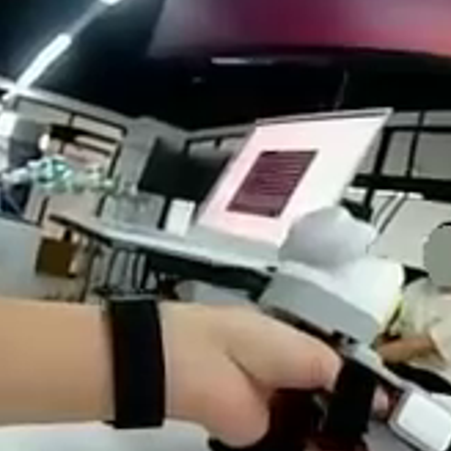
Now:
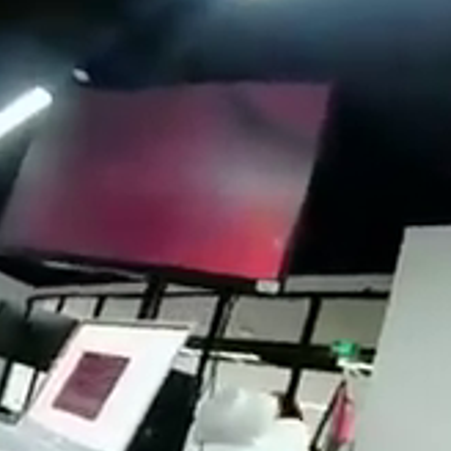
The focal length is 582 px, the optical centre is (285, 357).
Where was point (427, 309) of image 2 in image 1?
out of view
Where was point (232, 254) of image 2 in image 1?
[427, 36]
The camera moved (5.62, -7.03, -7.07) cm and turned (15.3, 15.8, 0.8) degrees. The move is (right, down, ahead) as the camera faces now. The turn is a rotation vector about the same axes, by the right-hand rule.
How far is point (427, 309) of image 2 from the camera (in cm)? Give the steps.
Match in image 1: out of view, so can't triangulate
Estimated depth ≈ 318.8 cm
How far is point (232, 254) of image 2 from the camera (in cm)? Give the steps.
Match in image 1: (427, 36)
Lens distortion: too large to triangulate
Estimated depth ≈ 80.0 cm
